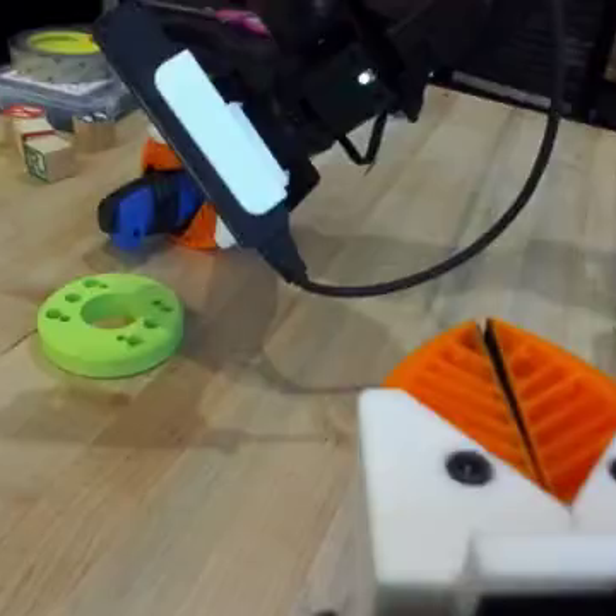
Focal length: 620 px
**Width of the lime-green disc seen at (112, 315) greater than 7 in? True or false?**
False

